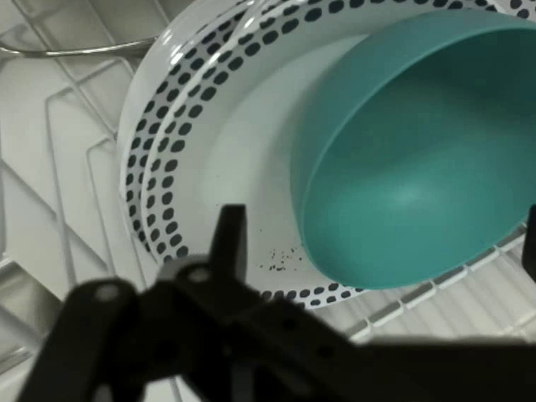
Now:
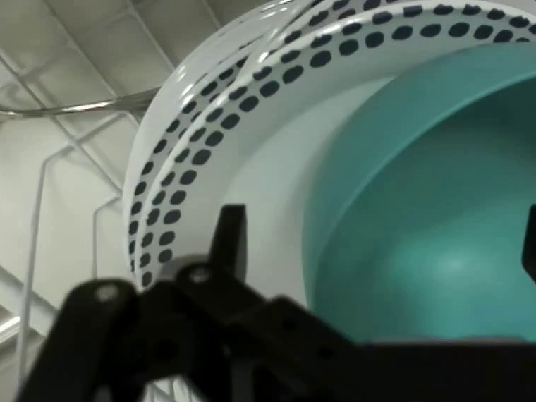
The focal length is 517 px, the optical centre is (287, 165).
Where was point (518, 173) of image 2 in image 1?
[458, 122]
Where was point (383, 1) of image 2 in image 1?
out of view
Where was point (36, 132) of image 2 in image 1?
[38, 72]
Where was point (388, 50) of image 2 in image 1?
[367, 11]
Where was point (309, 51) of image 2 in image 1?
[306, 7]
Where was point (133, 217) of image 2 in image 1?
[134, 150]
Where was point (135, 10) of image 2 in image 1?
out of view
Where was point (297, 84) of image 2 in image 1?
[292, 35]
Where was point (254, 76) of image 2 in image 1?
[260, 25]
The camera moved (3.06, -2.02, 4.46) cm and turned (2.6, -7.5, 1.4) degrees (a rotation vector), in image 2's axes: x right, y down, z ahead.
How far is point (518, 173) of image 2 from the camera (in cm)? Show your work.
Match in image 1: (458, 122)
Lens distortion: small
With the camera's turn undone = (458, 122) rotated by (-2.6, 7.5, -1.4) degrees = (535, 139)
Disparity in y = 139 - 173 = -34 px
Pixels from centre = 139 - 165 = -26 px
Depth = (focal length * move down - pixels from centre * move ahead) / disparity = (517 * (-2.02) - (-26) * 4.46) / (-34) = (-1044.34 - (-115.96)) / (-34) = -928.38 / (-34) = 27.3 cm
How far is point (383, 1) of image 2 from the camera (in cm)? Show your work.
Match in image 1: out of view, so can't triangulate
Depth by eye ~ 22.1 cm
